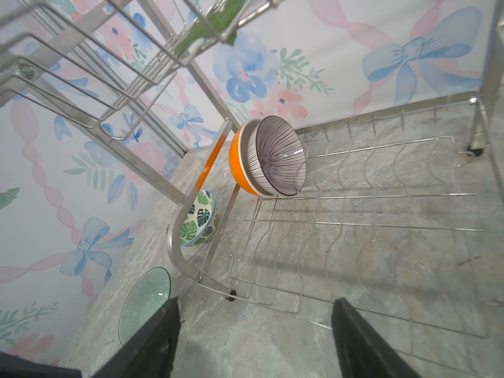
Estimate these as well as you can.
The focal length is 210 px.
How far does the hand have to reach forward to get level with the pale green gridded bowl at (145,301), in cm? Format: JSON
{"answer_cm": 20.1}
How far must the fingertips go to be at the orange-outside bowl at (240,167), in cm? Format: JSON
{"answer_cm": 20.8}
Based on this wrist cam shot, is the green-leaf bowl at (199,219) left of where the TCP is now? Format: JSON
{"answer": true}
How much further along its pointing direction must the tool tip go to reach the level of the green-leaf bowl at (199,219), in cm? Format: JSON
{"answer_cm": 33.5}
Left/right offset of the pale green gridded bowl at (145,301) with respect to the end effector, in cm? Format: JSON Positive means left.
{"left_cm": 19.9}
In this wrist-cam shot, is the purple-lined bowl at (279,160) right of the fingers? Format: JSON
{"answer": true}
